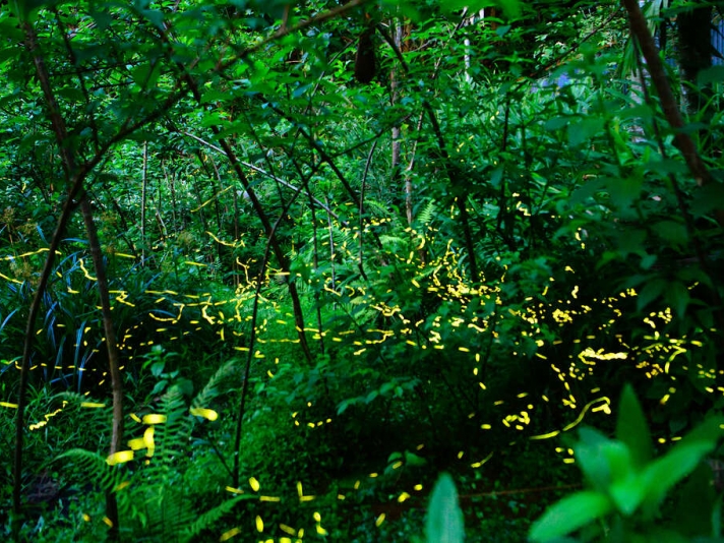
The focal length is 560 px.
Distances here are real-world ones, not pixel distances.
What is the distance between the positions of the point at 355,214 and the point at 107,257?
1.80 metres

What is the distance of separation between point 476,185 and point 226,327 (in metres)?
2.13

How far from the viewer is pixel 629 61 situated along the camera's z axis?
3056mm

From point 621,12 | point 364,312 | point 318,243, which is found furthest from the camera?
point 621,12

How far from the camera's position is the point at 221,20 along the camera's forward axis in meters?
1.17

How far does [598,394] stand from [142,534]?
1.71m

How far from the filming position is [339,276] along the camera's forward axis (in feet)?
10.1

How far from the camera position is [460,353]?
2179 millimetres

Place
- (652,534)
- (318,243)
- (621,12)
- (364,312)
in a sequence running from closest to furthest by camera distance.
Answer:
(652,534) → (364,312) → (318,243) → (621,12)

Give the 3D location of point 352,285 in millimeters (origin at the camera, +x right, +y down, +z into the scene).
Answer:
(-50, 72, 2913)

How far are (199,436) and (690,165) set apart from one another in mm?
2286

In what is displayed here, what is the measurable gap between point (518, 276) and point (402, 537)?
985 mm

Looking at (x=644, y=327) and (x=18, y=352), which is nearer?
(x=644, y=327)

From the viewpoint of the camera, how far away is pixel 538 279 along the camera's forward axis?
1.66 meters

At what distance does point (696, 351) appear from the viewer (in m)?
2.00

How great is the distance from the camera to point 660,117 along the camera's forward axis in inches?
90.9

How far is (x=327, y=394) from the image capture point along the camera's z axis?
87.0 inches

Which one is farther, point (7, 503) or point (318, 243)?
point (318, 243)

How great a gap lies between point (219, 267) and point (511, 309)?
333 centimetres

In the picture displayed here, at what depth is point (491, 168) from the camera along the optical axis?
6.39 ft

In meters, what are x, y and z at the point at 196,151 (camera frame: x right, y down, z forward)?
(-1.12, -0.82, 3.81)

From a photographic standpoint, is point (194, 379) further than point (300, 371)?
Yes

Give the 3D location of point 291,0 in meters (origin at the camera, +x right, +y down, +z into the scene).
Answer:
(-0.13, -0.52, 1.06)
